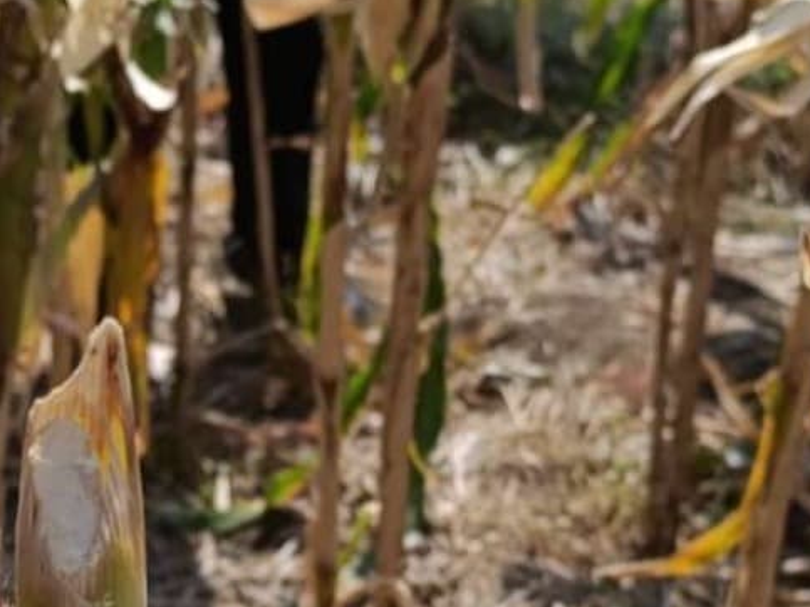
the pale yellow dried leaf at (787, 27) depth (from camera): 92 centimetres
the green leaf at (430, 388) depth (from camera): 141 centimetres
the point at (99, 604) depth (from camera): 56 centimetres
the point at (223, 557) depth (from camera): 186 centimetres
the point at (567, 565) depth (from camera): 186 centimetres
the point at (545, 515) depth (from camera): 194 centimetres
